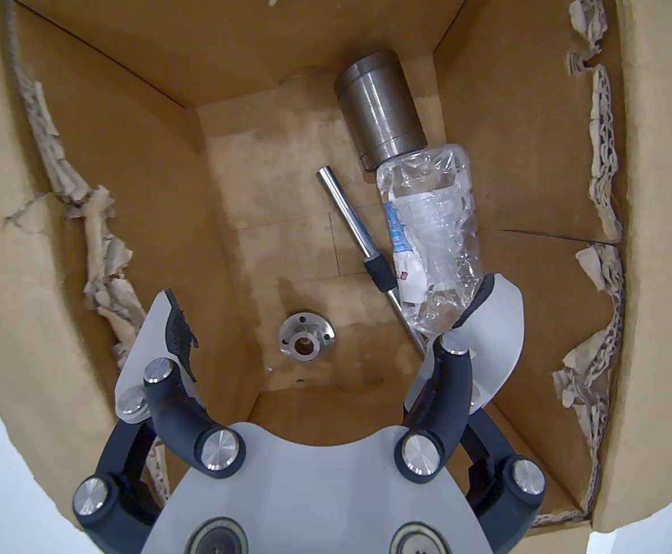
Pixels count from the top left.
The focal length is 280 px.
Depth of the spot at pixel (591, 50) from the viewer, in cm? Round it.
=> Around 22 centimetres
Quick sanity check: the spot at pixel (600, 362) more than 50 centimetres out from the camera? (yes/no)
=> No
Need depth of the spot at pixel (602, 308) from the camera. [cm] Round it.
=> Around 28 centimetres
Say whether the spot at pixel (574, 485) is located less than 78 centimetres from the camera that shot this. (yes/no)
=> Yes
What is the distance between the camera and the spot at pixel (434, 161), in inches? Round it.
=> Around 18 inches
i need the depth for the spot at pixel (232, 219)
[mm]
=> Around 597 millimetres
